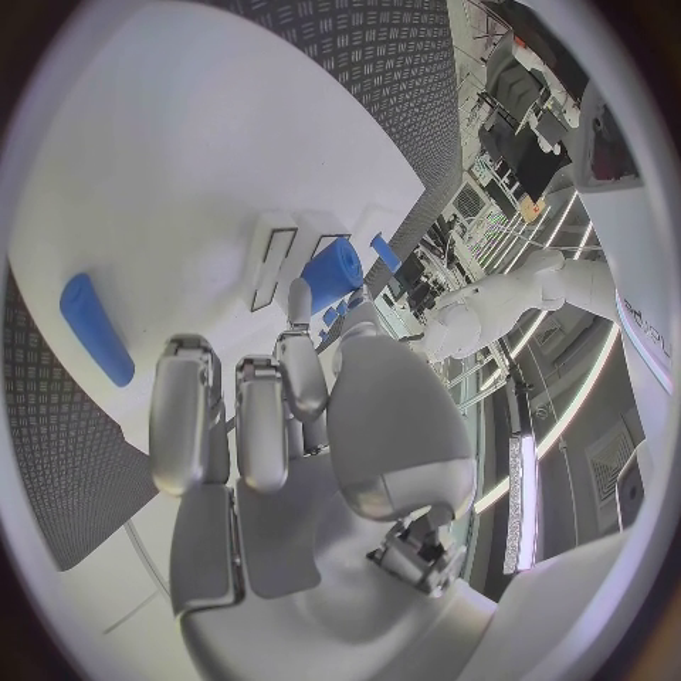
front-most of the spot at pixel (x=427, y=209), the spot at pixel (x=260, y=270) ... The spot at pixel (x=260, y=270)
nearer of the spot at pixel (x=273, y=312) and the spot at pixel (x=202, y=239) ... The spot at pixel (x=202, y=239)
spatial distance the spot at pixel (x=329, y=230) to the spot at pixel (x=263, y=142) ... 6.7 centimetres
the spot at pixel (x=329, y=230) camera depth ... 12.0 centimetres
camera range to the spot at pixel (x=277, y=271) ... 11.7 centimetres
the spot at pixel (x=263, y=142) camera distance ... 6.0 centimetres
